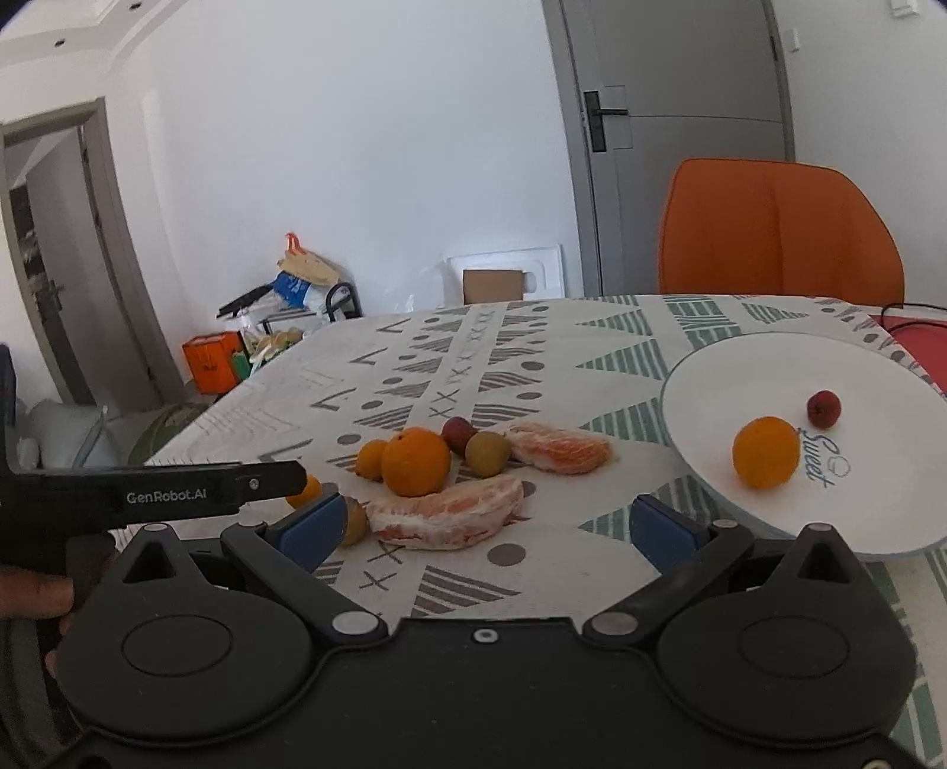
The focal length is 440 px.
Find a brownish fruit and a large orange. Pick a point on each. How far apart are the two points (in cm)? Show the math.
Brownish fruit: pixel (488, 449), depth ≈ 25.1 cm
Large orange: pixel (415, 458), depth ≈ 23.8 cm
Offset in the image plane ≈ 4.0 cm
Depth offset = 25.1 - 23.8 = 1.3 cm
Total distance = sqrt(offset in the image plane^2 + depth offset^2) = sqrt(4.0^2 + 1.3^2) = 4.2 cm
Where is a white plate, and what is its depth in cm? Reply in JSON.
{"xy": [856, 471], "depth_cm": 18.4}
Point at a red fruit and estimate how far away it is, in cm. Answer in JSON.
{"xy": [823, 409], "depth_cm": 21.5}
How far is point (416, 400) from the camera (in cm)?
33.9
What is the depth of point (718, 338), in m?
0.346
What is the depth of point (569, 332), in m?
0.405
